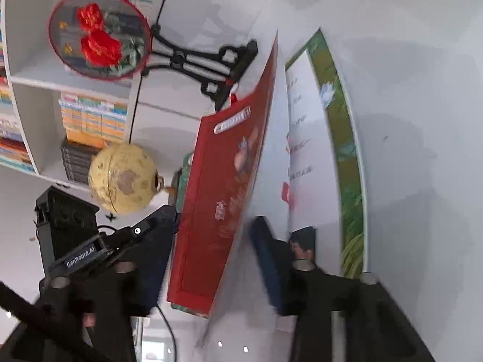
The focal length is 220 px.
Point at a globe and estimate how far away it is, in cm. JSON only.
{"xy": [123, 178], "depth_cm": 49.5}
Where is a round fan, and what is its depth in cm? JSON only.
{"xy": [98, 34], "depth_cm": 29.2}
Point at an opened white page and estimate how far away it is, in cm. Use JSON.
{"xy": [302, 145], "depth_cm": 16.4}
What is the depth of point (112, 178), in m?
0.488
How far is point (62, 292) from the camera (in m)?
0.062
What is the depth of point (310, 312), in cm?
5.5
